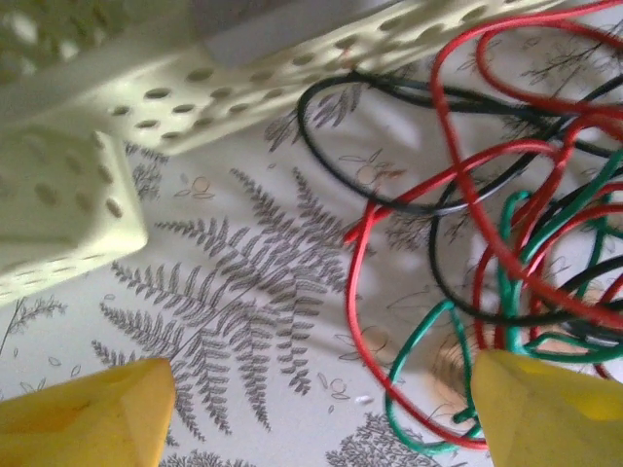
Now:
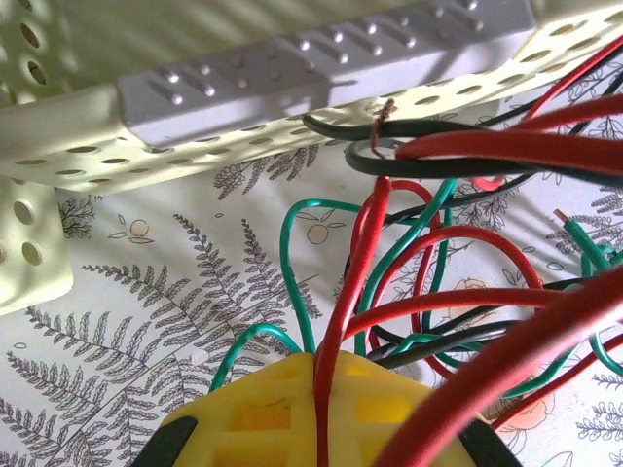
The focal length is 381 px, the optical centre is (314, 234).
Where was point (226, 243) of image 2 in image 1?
[280, 192]
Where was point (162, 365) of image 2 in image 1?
[230, 308]
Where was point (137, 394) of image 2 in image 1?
[210, 335]
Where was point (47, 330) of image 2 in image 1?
[130, 282]
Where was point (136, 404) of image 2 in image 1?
[210, 344]
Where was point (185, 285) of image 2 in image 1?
[245, 233]
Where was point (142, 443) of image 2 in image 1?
[218, 378]
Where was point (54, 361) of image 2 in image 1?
[138, 309]
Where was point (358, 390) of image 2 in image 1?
moved
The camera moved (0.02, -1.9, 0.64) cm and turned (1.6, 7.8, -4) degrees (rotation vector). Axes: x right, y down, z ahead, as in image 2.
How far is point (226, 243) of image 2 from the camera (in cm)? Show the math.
In image 1: (280, 192)
Lens distortion: small
Corrected for the turn = (280, 192) rotated by (-1.6, -7.8, 4) degrees = (230, 198)
Disparity in y = 198 - 243 = -45 px
Pixels from centre = 198 - 234 = -36 px
Depth = (focal length × move down - pixels from centre × move ahead) / disparity = (381 × (-1.9) - (-36) × 0.64) / (-45) = (-723.9 - (-23.04)) / (-45) = -700.86 / (-45) = 15.6 cm
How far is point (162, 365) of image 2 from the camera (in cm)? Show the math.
In image 1: (230, 308)
Lens distortion: small
Corrected for the turn = (230, 308) rotated by (-1.6, -7.8, 4) degrees = (167, 314)
Disparity in y = 314 - 365 = -51 px
Pixels from centre = 314 - 234 = 80 px
Depth = (focal length × move down - pixels from centre × move ahead) / disparity = (381 × (-1.9) - 80 × 0.64) / (-51) = (-723.9 - 51.2) / (-51) = -775.1 / (-51) = 15.2 cm
